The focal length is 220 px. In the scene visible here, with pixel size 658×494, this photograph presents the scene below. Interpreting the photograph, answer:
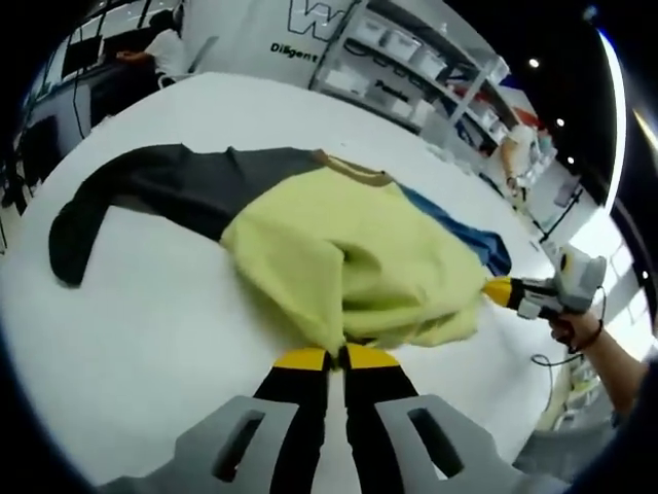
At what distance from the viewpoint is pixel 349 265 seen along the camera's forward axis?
15.0 cm

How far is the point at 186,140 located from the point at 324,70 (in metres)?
1.812

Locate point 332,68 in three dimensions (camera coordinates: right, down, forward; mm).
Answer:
(-8, -1704, 1581)

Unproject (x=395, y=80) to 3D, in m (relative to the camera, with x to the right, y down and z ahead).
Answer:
(0.758, -2.025, 2.028)

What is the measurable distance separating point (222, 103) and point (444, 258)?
0.498 metres

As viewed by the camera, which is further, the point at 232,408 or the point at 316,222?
the point at 316,222

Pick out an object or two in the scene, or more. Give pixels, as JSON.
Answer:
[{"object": "desk", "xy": [95, 78]}, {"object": "white table", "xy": [123, 329]}]

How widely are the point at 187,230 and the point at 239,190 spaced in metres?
0.065

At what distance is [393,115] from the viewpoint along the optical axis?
1873 millimetres

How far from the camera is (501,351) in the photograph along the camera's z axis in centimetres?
20.4

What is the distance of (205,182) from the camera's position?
0.177m

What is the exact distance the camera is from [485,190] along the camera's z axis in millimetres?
989

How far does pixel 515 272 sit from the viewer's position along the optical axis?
413mm

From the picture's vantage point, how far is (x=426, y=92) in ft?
7.097

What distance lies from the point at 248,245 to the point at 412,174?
43.1cm

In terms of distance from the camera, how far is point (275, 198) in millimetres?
207

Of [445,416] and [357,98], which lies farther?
[357,98]
